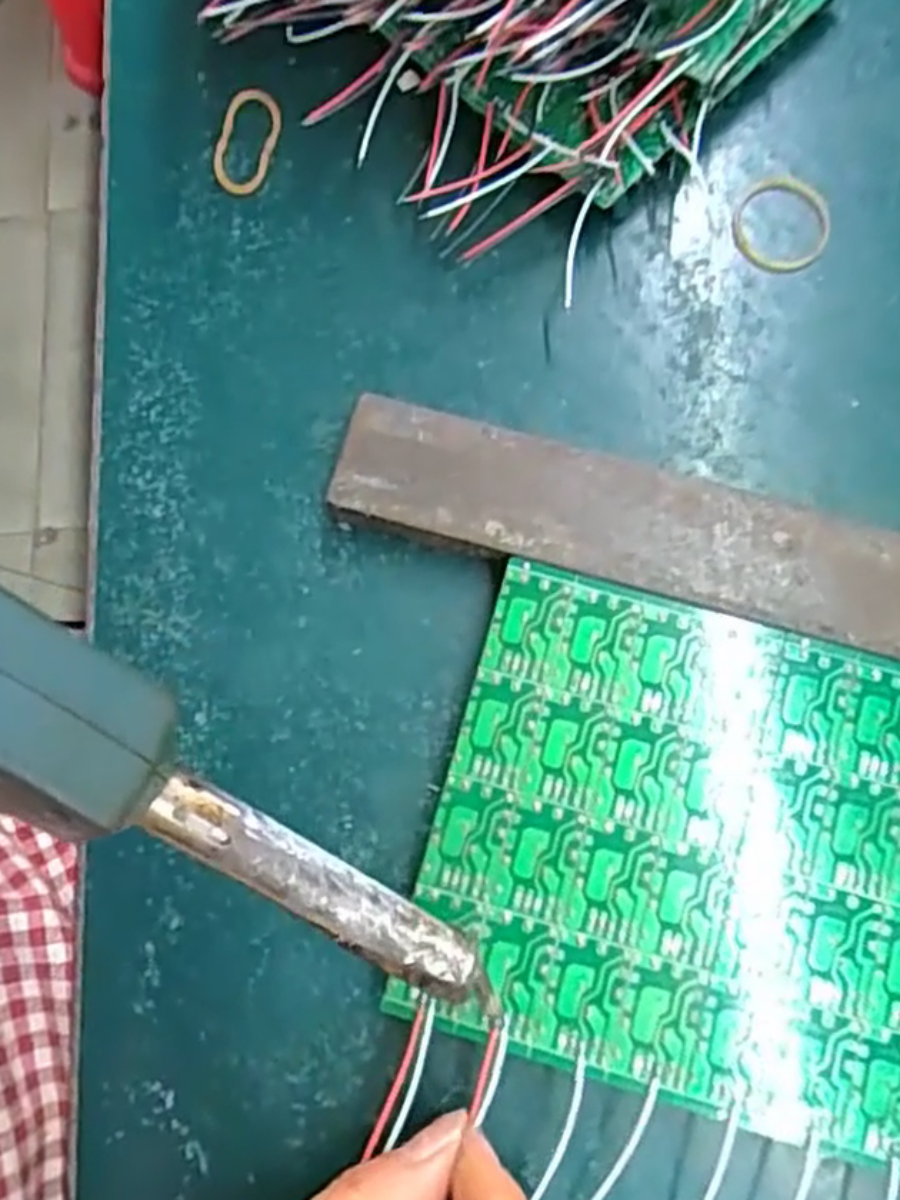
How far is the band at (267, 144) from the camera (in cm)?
30.5
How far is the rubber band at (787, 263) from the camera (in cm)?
28.6
